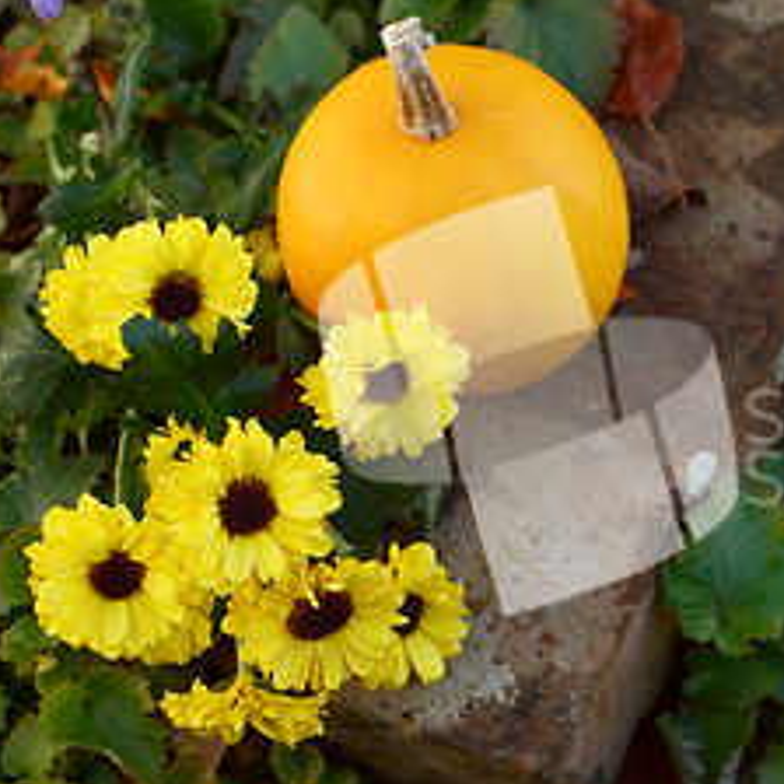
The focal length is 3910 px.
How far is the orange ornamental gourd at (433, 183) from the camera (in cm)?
104.4
